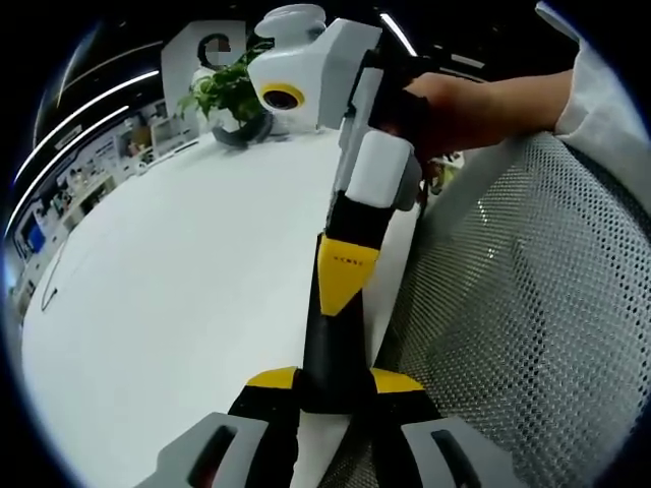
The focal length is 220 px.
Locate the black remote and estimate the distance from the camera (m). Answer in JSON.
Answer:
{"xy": [330, 351], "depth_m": 0.104}

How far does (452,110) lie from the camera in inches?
3.50

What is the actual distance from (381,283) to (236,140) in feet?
1.647

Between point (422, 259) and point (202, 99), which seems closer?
point (422, 259)

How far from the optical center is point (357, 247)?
0.098 m

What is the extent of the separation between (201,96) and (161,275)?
568mm

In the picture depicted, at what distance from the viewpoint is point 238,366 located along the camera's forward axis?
125 millimetres

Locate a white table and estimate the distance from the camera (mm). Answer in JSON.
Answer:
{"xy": [184, 285], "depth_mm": 175}

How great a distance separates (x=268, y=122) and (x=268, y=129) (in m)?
0.022

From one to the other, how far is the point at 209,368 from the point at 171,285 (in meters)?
0.108

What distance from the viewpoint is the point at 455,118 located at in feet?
0.301

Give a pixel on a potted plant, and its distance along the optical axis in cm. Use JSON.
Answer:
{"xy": [229, 92], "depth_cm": 41.4}

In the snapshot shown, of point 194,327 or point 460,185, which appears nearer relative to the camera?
point 194,327

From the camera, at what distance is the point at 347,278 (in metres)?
0.107

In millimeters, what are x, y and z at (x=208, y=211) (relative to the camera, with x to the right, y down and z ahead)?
(-184, -67, 266)

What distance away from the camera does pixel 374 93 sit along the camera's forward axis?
2.67 inches

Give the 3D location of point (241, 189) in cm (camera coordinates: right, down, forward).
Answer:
(-14.9, -10.9, 30.6)

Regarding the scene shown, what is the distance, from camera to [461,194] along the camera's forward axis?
0.548ft

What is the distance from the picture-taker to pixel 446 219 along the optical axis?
0.591 feet

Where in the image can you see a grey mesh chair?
(529, 305)

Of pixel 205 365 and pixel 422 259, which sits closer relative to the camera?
pixel 205 365
